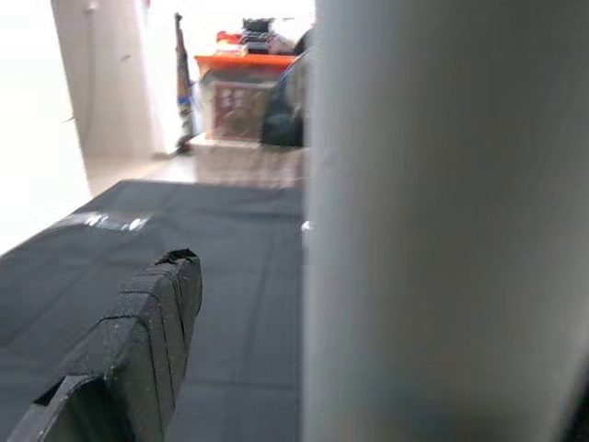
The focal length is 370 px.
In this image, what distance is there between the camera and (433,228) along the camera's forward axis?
0.06 meters

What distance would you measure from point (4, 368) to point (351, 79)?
0.45 metres

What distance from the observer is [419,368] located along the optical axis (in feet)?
0.20

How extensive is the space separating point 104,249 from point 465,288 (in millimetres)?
608

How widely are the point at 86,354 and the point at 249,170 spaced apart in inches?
47.01

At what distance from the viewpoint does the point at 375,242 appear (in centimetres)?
5.9

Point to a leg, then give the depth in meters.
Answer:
[442, 222], 0.054 meters

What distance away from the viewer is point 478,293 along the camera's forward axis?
0.183 ft

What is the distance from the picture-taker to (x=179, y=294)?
0.279ft

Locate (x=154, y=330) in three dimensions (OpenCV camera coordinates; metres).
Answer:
(-0.027, 0.022, 0.071)

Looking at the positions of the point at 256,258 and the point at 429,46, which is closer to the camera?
the point at 429,46

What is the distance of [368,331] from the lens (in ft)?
0.21

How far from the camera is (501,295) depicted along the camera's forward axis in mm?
55

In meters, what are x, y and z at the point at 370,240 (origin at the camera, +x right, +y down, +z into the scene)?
(0.012, 0.004, 0.060)

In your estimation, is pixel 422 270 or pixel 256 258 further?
pixel 256 258

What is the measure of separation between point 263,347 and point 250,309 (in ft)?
0.22

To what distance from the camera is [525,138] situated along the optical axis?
50 millimetres

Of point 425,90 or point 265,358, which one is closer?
point 425,90
